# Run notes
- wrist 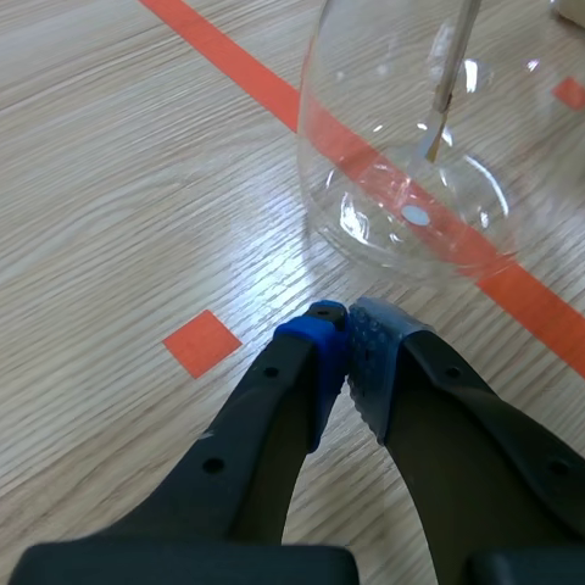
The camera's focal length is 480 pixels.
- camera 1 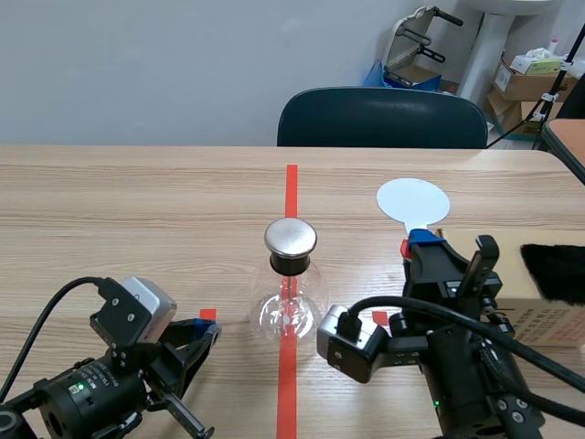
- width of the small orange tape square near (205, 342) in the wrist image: 0.019 m
